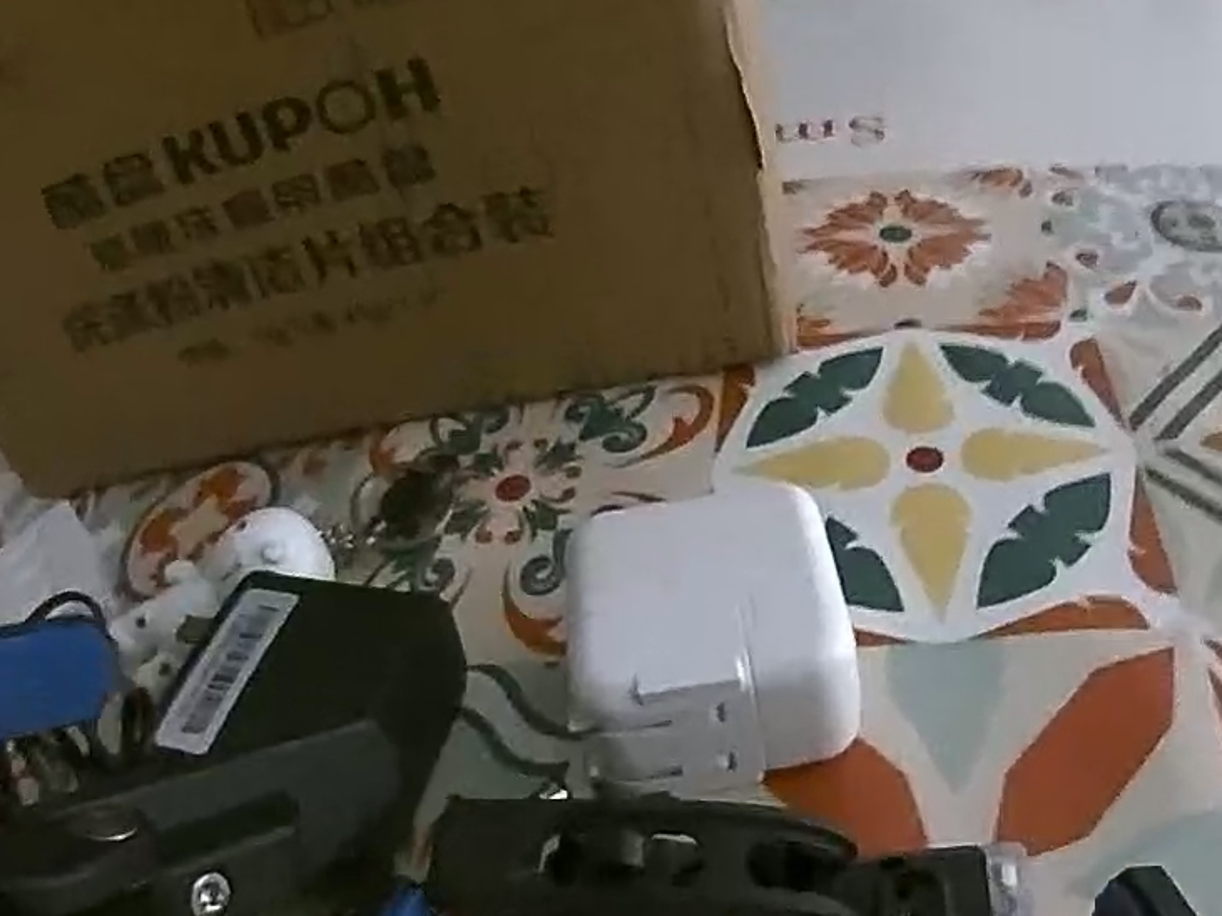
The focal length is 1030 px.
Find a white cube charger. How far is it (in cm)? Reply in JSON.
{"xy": [714, 649], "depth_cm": 15.1}
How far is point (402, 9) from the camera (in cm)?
16.3
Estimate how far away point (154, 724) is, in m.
0.149
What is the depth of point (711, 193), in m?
0.202
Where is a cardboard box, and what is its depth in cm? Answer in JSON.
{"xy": [380, 114], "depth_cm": 18.0}
